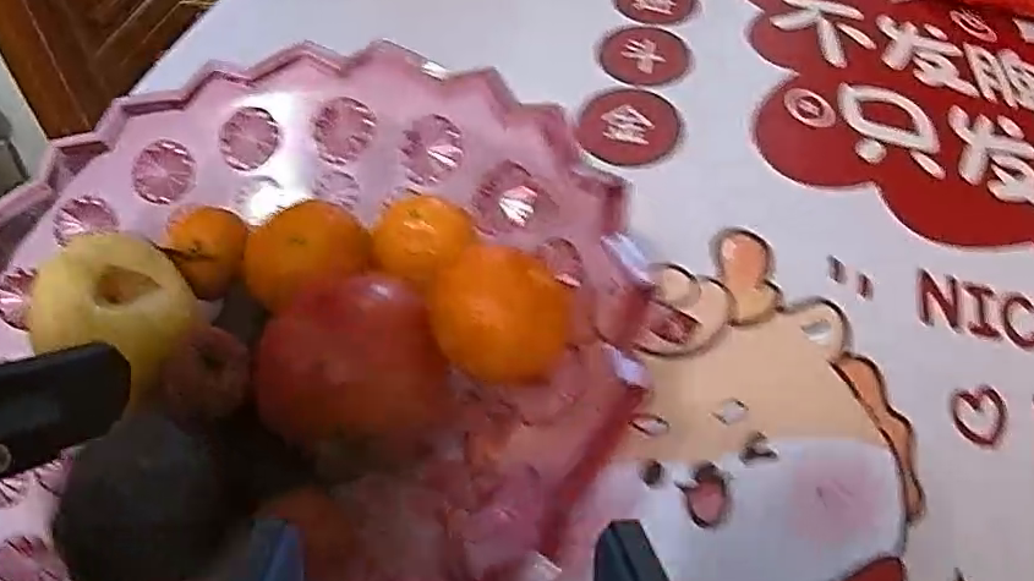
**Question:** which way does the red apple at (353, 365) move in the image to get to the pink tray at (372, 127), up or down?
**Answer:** Up.

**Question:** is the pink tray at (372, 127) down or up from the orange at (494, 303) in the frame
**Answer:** Up.

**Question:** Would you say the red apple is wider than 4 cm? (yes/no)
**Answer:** Yes.

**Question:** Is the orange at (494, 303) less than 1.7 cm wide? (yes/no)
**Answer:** No.

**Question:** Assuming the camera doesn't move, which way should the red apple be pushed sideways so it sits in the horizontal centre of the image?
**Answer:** Right.

